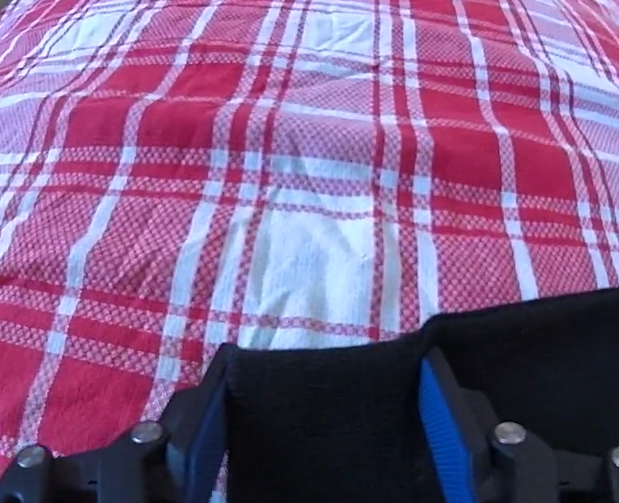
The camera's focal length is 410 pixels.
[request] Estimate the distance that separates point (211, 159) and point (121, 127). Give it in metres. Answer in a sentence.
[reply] The straight-line distance between point (211, 159) and point (121, 127) is 0.048 metres.
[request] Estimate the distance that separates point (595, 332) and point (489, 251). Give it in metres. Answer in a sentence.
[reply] The straight-line distance between point (595, 332) and point (489, 251) is 0.051 metres.
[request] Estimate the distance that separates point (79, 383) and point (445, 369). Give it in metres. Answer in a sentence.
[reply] The straight-line distance between point (79, 383) and point (445, 369) is 0.106 metres.
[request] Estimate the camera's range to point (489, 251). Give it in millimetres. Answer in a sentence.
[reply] Point (489, 251) is at a depth of 140 millimetres.
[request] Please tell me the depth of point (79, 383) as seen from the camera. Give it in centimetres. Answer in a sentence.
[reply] From the lens, point (79, 383) is about 10.5 centimetres away.
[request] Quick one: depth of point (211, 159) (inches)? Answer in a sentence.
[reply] In this image, the depth of point (211, 159) is roughly 6.0 inches.
